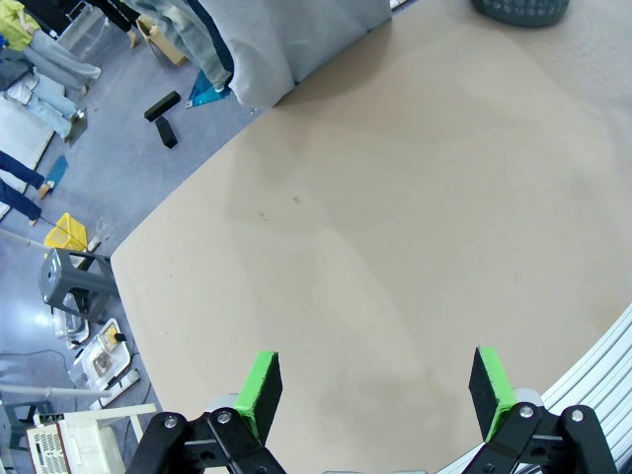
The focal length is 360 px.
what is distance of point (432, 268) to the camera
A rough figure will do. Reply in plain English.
41 cm, roughly.
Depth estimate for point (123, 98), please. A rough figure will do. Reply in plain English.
Approximately 241 cm.
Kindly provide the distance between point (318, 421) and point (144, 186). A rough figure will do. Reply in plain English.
Straight line: 194 cm.
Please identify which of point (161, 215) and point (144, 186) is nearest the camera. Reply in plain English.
Looks like point (161, 215).
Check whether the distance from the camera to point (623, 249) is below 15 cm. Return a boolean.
false
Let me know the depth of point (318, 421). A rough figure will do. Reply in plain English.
Estimated at 41 cm.
